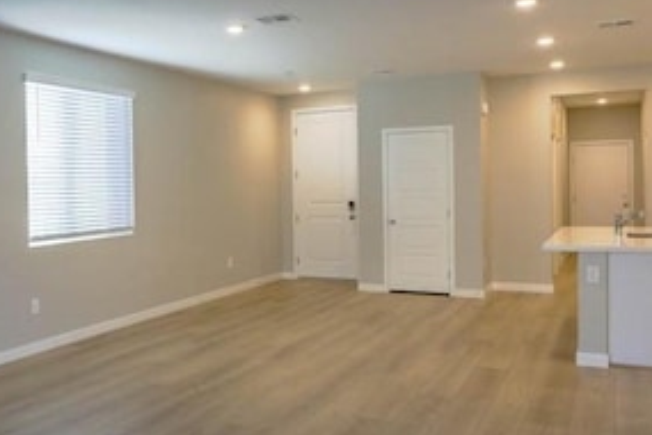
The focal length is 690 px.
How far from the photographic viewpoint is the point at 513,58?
7388 millimetres

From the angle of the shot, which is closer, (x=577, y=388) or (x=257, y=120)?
(x=577, y=388)

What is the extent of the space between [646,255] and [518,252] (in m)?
3.55

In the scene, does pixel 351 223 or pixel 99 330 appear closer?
pixel 99 330

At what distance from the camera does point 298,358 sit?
543cm

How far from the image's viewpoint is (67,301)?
5.78 meters

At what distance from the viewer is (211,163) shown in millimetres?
8063

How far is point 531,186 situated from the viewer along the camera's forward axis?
8.73 metres

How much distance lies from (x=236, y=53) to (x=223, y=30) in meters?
0.98

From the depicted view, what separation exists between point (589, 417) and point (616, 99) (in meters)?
6.29

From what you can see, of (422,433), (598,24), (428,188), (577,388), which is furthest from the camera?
(428,188)

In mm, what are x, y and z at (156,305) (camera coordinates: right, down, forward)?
(-1778, 915, 7021)

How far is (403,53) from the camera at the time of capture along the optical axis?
22.5ft

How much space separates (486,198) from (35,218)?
17.0 feet

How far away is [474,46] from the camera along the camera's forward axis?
6641 millimetres

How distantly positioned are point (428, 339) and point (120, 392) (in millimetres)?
2762

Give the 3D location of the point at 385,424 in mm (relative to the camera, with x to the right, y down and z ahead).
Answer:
(308, 1154, 3988)

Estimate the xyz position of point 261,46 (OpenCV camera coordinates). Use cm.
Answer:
(-60, -154, 617)

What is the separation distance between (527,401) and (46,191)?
13.1ft

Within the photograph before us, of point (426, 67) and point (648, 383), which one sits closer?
point (648, 383)

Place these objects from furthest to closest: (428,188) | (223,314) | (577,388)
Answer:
(428,188)
(223,314)
(577,388)

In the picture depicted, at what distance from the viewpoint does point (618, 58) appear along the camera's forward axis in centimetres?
769

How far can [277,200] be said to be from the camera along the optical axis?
9758 mm
